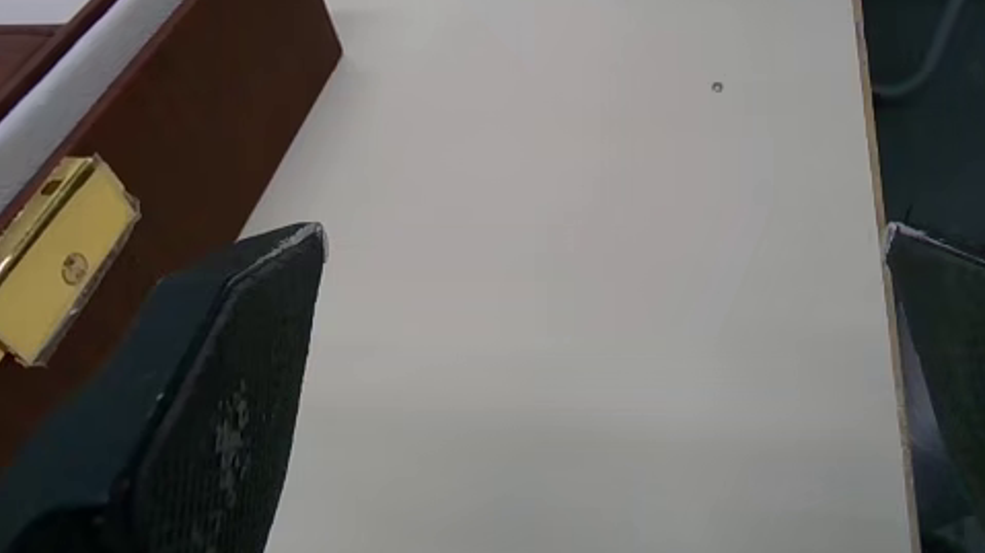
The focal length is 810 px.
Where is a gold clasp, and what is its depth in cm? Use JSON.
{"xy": [46, 276], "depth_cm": 13.2}
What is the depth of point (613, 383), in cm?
14.8
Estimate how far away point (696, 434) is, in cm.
13.9
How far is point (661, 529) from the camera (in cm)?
12.8
